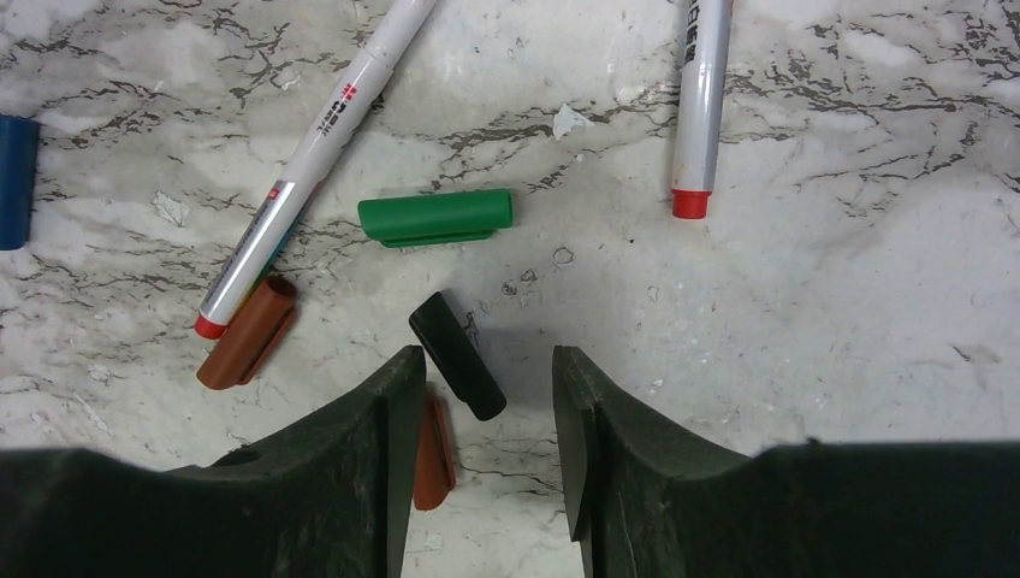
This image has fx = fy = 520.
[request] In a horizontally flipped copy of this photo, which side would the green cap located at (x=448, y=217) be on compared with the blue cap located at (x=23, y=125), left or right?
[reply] left
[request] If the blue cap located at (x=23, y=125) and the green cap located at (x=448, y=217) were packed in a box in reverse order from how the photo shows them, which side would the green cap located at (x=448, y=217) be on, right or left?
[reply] left
